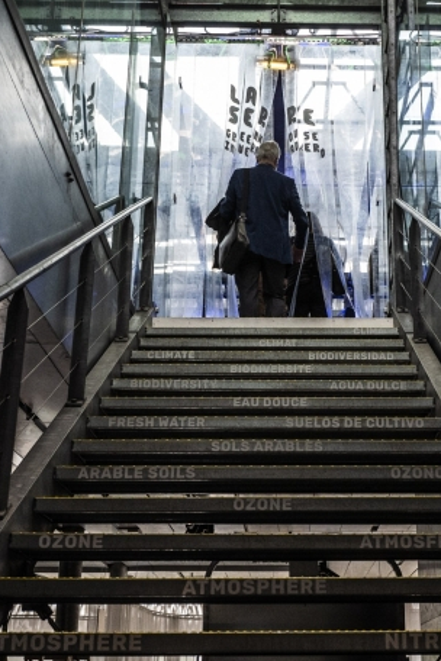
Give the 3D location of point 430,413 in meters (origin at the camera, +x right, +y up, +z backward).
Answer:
(0.97, -0.39, -4.23)

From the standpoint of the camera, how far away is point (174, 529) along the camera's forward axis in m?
6.54

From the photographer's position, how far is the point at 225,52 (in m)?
8.93

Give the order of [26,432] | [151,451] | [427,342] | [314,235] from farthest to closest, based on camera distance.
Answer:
1. [314,235]
2. [26,432]
3. [427,342]
4. [151,451]

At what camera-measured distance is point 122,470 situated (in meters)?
3.53

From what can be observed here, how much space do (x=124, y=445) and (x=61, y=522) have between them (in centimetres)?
51

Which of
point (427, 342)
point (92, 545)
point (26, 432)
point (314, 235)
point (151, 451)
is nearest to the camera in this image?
point (92, 545)

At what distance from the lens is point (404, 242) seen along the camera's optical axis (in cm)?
676

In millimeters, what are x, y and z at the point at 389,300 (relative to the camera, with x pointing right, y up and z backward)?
(1437, 253, -7769)

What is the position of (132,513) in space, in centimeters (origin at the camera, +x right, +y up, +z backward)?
(-31, -65, -327)

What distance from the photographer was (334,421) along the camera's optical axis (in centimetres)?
403

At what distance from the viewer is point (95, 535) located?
3.01 m

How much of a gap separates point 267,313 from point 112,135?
1.64 m

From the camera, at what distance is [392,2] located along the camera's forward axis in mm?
7974

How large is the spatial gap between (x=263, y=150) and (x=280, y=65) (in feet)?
7.98

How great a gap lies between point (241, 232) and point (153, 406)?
2.25 meters

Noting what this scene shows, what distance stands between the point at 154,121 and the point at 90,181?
2.53 m

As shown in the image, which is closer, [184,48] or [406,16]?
[406,16]

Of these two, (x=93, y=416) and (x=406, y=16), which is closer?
(x=93, y=416)

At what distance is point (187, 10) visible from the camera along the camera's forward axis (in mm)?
8514

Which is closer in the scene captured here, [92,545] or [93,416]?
[92,545]

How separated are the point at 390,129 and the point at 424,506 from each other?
16.9ft

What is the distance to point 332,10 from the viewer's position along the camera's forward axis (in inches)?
333
